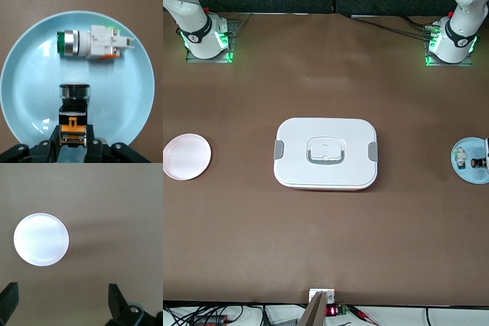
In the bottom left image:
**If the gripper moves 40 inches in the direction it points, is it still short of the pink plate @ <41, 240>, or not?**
no

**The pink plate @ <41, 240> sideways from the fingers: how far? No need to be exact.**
left 0.10 meters

